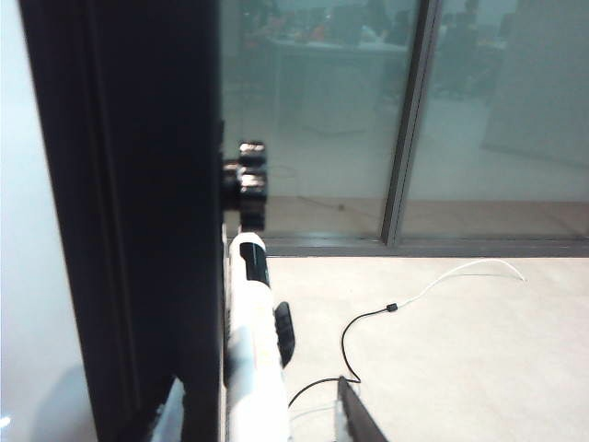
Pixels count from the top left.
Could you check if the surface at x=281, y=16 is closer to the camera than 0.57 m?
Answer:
no
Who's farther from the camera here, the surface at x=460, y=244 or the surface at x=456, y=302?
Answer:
surface at x=460, y=244
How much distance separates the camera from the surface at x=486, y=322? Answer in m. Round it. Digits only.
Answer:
1.5
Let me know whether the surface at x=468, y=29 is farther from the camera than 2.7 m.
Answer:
no
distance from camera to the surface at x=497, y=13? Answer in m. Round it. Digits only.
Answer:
1.4
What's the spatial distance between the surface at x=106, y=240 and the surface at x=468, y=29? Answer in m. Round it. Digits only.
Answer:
1.6
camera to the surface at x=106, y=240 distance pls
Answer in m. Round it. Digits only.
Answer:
0.1
